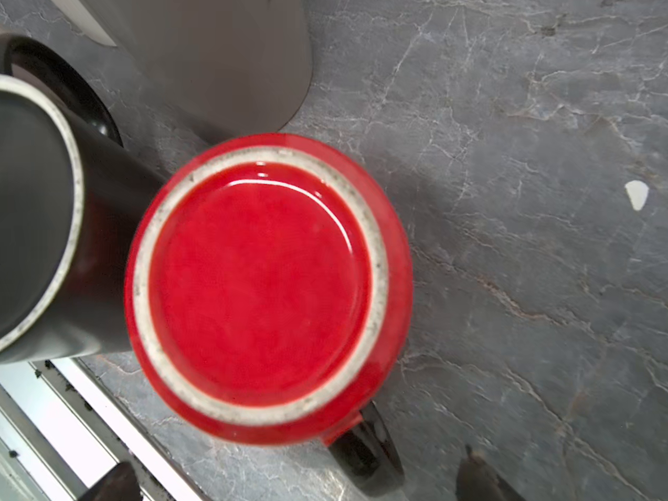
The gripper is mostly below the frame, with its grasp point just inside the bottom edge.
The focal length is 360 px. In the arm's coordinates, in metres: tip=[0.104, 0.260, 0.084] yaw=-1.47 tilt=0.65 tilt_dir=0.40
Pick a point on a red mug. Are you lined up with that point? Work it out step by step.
Red mug: pixel (270, 269)
Going straight down, the gripper lands at: (328, 417)
Error right in the image ≈ -0.003 m
Error up in the image ≈ 0.052 m
Image right, in the arm's axes = (cos(yaw), sin(yaw)) = (cos(-1.47), sin(-1.47)) = (0.101, -0.995)
Image up, in the arm's axes = (-sin(yaw), cos(yaw)) = (0.995, 0.101)
Move = error right * image right + error up * image up = -0.003 * (0.101, -0.995) + 0.052 * (0.995, 0.101) = (0.051, 0.008) m
New position = tip + move = (0.104, 0.260) + (0.051, 0.008) = (0.155, 0.268) m
Length of the move = sqrt(0.051^2 + 0.008^2) = 0.052 m
Lined up (within 0.02 m)? 0.052 >= 0.02, so no
